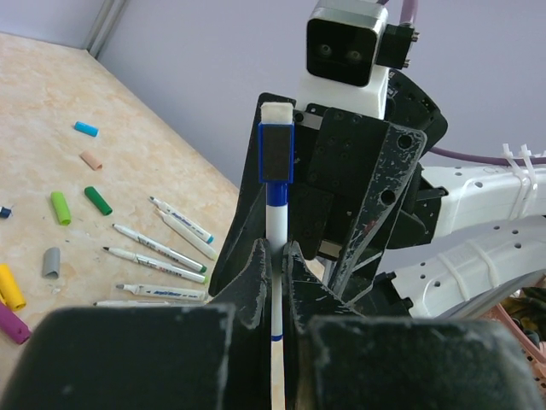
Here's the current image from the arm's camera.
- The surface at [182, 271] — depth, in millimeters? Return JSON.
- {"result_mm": 414}
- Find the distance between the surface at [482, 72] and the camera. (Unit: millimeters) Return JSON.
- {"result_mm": 601}
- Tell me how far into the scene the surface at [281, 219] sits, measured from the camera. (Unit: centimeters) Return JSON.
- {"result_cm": 13.6}
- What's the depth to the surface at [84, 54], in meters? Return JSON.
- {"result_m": 0.704}
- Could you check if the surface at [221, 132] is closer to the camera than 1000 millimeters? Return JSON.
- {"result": true}
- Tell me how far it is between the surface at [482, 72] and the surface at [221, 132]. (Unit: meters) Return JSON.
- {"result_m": 0.528}
